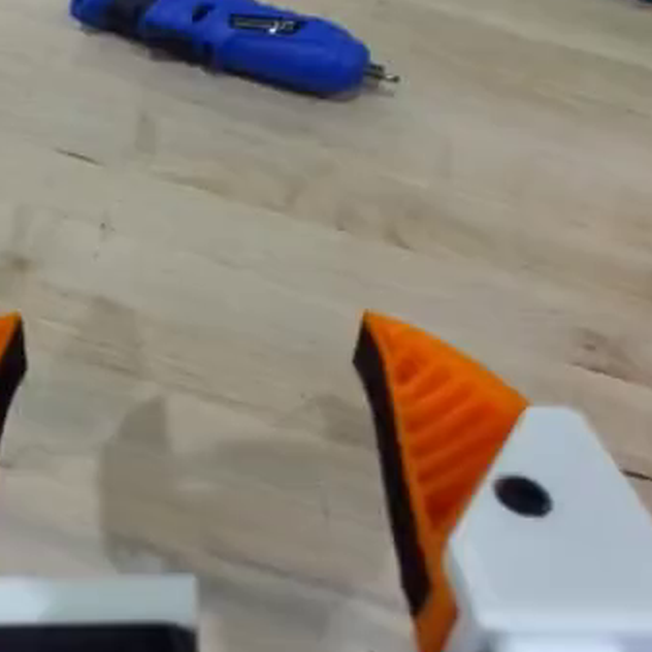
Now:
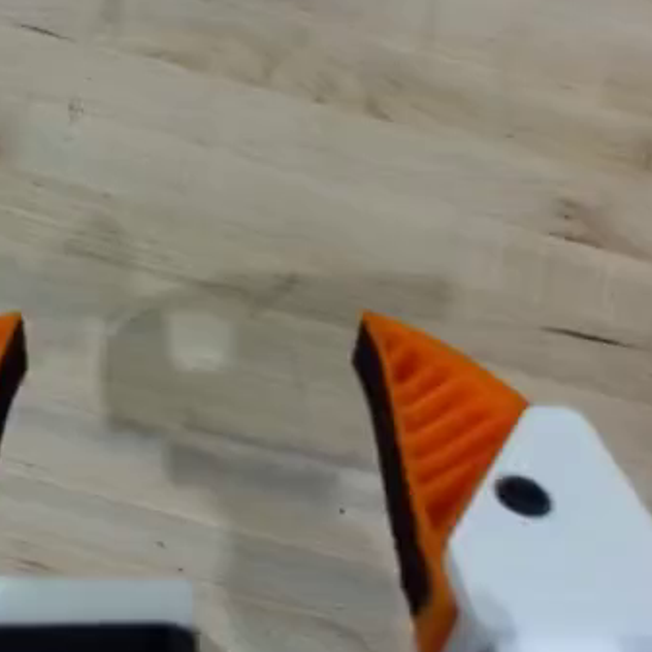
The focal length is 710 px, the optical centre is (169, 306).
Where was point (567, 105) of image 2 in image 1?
[581, 241]
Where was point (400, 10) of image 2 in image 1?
[416, 150]
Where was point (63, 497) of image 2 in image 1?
hidden
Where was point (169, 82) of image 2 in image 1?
[198, 206]
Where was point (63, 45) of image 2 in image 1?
[98, 170]
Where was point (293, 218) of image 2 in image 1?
[317, 339]
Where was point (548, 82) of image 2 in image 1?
[560, 219]
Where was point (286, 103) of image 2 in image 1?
[309, 230]
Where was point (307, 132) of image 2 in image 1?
[329, 258]
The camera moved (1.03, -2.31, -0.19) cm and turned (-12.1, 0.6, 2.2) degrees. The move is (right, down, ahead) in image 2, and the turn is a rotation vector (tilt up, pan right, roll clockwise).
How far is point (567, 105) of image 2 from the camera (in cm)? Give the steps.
Match in image 1: (581, 241)
Lens distortion: small
Corrected for the turn = (581, 241) rotated by (12.1, -0.6, -2.2) degrees = (584, 69)
Disparity in y = 69 - 105 = -36 px
Pixels from centre = 69 - 306 = -237 px
Depth = (focal length * move down - pixels from centre * move ahead) / disparity = (710 * (-2.31) - (-237) * (-0.19)) / (-36) = (-1640.1 - 45.03) / (-36) = -1685.13 / (-36) = 46.8 cm
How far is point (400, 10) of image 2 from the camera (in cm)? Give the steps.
Match in image 1: (416, 150)
Lens distortion: small
Corrected for the turn = (416, 150) rotated by (12.1, -0.6, -2.2) degrees = (416, -27)
Disparity in y = -27 - 10 = -37 px
Pixels from centre = -27 - 306 = -333 px
Depth = (focal length * move down - pixels from centre * move ahead) / disparity = (710 * (-2.31) - (-333) * (-0.19)) / (-37) = (-1640.1 - 63.27) / (-37) = -1703.37 / (-37) = 46.0 cm
